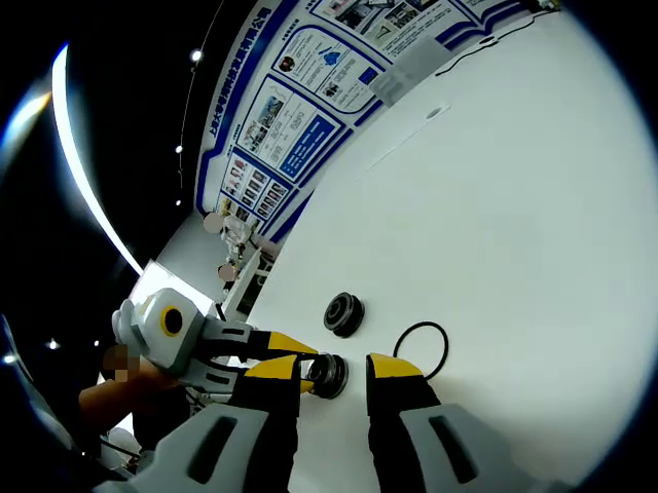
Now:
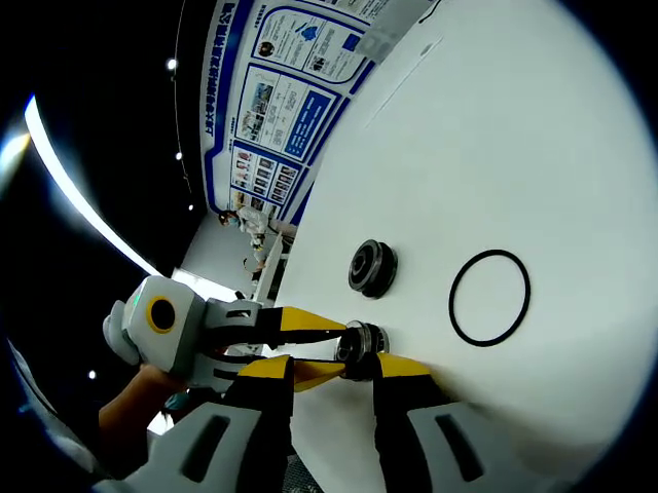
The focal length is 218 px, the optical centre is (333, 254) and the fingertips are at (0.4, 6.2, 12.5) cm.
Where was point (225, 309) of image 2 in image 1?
[222, 326]
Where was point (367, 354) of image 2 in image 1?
[331, 379]
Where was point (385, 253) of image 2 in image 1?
[355, 305]
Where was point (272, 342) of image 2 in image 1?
[259, 357]
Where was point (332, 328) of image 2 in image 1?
[308, 352]
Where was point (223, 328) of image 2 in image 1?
[219, 340]
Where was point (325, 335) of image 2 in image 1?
[301, 356]
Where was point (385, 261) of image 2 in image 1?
[354, 311]
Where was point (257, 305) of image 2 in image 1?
[249, 327]
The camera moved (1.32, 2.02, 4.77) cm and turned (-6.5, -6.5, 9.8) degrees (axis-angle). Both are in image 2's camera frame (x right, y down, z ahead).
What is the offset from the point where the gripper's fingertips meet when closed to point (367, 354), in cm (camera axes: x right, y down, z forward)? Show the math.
Match in image 1: (331, 379)
Lens distortion: too large to triangulate
Estimated depth ~ 12.0 cm
Right of the camera ~ 2.0 cm
Down from the camera ~ 6.0 cm
Offset = (right, down, depth) - fingertips = (2.0, 6.0, 12.0) - (0.4, 6.2, 12.5) = (1.6, -0.2, -0.5) cm
If I closed now, would that point be between the fingertips? yes
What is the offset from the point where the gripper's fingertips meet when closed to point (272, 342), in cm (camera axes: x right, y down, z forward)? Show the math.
Match in image 1: (259, 357)
Lens distortion: too large to triangulate
Estimated depth ~ 15.1 cm
Right of the camera ~ -4.6 cm
Down from the camera ~ 6.7 cm
Offset = (right, down, depth) - fingertips = (-4.6, 6.7, 15.1) - (0.4, 6.2, 12.5) = (-5.0, 0.5, 2.6) cm
If I closed now, would that point be between the fingertips? no
